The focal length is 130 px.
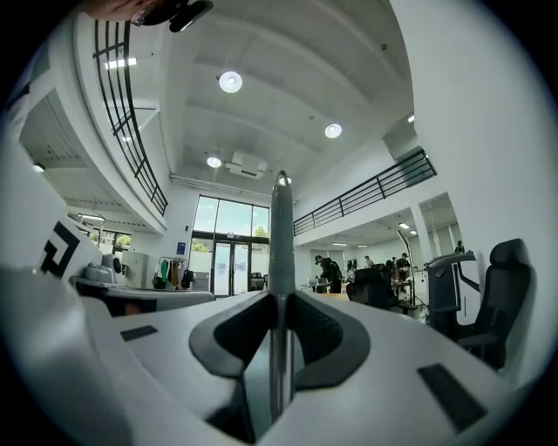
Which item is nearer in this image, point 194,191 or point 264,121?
point 264,121

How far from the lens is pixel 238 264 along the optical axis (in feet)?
18.505

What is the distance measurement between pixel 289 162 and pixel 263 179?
175.7cm

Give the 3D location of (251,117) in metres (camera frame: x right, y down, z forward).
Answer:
(-1.084, -3.867, 3.841)

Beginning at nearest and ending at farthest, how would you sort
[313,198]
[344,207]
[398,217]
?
[398,217], [344,207], [313,198]

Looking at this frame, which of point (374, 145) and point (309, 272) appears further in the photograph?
point (309, 272)

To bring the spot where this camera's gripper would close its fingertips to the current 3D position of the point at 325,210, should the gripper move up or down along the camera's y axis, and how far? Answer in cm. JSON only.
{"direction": "up", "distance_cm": 68.8}

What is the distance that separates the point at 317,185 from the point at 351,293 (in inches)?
220.39

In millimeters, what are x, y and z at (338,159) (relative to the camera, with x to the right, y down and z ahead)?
(2330, -2711, 4840)

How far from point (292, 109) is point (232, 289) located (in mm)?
7386

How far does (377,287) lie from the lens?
120.5 cm

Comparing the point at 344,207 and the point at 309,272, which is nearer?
the point at 344,207

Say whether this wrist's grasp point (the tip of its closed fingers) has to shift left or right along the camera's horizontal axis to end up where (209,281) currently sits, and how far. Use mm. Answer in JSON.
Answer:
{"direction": "left", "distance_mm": 2994}

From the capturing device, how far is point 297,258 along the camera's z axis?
271.36 inches

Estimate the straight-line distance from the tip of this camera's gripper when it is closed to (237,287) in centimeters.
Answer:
615.5

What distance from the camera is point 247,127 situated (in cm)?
420.0

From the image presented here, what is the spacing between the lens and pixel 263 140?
4789 mm

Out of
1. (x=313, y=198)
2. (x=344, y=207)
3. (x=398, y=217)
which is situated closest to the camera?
(x=398, y=217)

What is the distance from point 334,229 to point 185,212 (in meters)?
6.186

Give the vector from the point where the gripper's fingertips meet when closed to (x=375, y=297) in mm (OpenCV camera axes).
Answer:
(1036, 741, 1059)

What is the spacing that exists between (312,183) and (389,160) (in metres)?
3.616

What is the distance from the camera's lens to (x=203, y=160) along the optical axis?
5.287 metres

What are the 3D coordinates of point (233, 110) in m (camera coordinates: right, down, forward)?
(-1.670, -3.960, 3.495)

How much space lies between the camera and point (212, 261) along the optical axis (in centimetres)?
510.4

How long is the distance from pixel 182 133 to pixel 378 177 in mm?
7317

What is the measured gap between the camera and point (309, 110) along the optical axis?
3.654 meters

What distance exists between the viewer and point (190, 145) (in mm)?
4367
